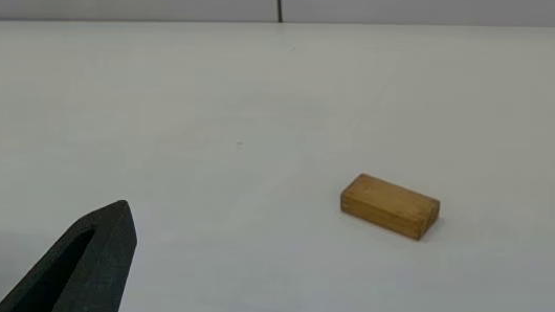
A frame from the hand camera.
the surface at 232,40 range from camera: 71.4 centimeters
the surface at 137,172 distance from viewpoint: 50.9 centimeters
the surface at 288,156 observed depth: 51.7 centimeters
the surface at 10,91 depth: 63.9 centimeters
the surface at 151,128 distance from viewpoint: 56.4 centimeters
depth to the surface at 357,310: 37.0 centimeters
the surface at 270,112 depth: 57.8 centimeters
